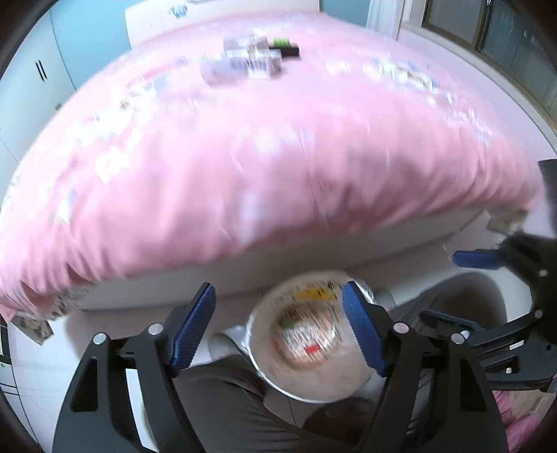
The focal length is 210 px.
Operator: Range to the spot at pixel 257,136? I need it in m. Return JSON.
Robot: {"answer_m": 0.159}
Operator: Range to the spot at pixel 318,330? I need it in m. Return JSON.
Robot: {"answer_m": 0.579}
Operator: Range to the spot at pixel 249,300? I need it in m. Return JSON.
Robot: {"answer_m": 0.625}
